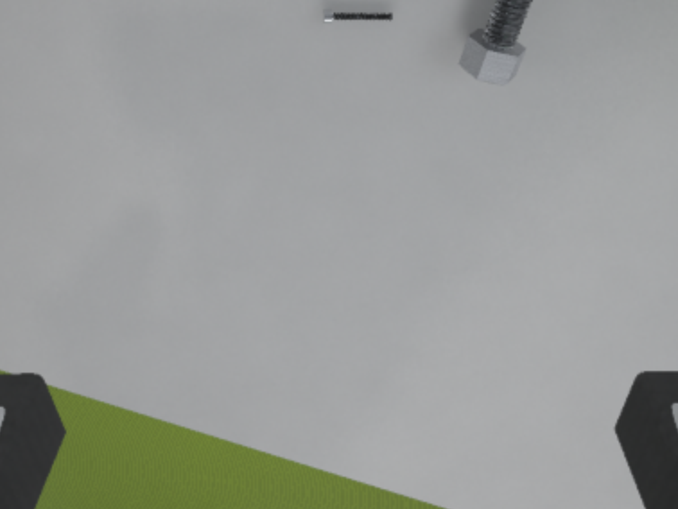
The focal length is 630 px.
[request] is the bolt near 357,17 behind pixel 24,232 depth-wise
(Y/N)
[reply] N
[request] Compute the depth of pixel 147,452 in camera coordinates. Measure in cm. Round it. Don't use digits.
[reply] two hundred fifteen centimetres
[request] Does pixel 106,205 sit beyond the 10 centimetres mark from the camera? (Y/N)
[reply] Y
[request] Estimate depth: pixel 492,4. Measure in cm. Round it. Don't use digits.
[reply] twenty-one centimetres
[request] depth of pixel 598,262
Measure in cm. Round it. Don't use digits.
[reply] twenty-nine centimetres
